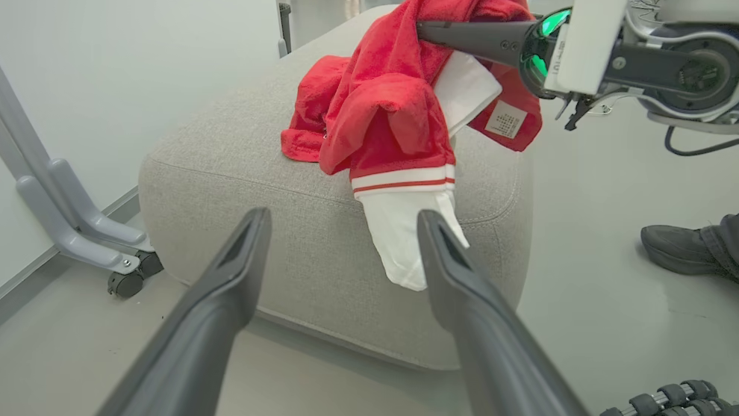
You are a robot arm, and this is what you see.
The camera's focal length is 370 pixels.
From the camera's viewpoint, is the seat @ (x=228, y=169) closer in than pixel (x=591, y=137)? Yep
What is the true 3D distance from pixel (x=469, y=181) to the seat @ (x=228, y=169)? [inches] 11.6 in
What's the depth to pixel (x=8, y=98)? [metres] 0.559 m
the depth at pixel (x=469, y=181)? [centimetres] 42.1 cm
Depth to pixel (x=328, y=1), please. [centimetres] 352.7 cm
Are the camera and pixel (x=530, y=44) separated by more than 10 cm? Yep
